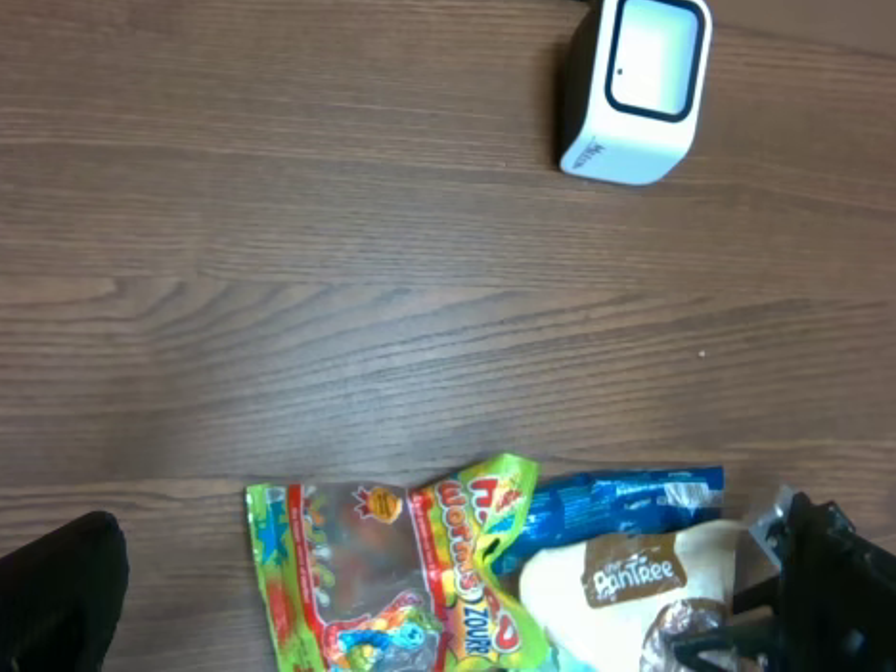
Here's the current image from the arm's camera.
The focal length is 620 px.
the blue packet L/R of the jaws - Right
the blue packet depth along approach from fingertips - 254 mm
